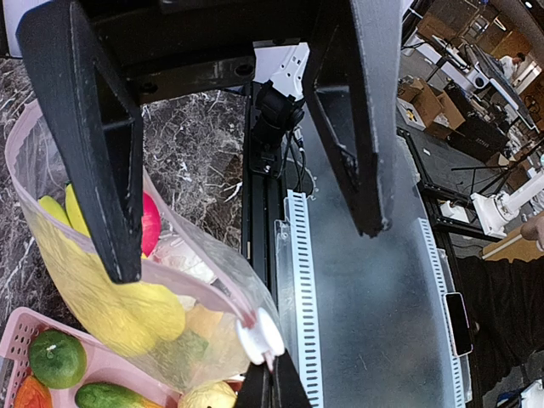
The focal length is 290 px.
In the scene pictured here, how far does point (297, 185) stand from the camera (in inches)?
22.61

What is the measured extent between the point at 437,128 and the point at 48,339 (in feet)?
11.466

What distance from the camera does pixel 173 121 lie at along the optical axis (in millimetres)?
553

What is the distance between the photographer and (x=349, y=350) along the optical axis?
0.427 meters

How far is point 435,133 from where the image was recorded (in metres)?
2.846

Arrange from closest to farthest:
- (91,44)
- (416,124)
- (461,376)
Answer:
(91,44), (461,376), (416,124)

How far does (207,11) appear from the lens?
0.077 metres

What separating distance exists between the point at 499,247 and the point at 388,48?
258.3 cm

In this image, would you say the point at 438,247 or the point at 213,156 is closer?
the point at 213,156

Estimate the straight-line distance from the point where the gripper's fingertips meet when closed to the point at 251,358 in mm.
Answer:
18

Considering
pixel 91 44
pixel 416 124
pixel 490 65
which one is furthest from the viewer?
pixel 416 124

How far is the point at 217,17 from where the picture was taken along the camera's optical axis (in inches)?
3.17

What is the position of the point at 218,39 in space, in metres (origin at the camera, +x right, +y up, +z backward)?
(-0.016, 0.060, -0.093)

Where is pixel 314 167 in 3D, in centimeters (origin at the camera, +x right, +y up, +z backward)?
(10.7, 8.3, -62.2)

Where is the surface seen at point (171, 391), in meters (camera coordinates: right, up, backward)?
(-0.117, -0.234, -0.303)

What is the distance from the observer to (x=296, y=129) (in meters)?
0.646

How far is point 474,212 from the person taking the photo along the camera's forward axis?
31.20 inches

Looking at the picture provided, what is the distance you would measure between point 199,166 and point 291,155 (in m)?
0.203

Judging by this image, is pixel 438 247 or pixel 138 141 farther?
pixel 438 247

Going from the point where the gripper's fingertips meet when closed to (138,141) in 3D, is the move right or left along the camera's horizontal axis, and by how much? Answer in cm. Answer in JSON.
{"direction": "left", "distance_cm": 5.0}

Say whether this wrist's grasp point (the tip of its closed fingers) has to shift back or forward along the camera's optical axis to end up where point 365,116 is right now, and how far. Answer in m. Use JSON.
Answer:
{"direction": "back", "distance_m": 0.024}

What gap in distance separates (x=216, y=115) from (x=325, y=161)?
26.2 cm

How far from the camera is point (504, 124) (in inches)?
112.86

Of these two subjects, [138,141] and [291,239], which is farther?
[291,239]

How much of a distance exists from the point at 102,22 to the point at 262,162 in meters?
0.498

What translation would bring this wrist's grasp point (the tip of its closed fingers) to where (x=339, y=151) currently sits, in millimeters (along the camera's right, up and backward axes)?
(22, 72, 0)

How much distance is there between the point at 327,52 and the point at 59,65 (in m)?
0.078
